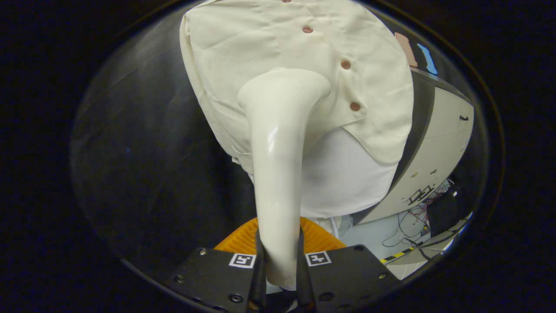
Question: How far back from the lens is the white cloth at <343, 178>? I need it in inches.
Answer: 11 in

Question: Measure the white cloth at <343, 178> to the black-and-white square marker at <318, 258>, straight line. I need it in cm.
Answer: 23 cm

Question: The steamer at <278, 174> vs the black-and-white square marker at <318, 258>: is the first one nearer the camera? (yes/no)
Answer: No

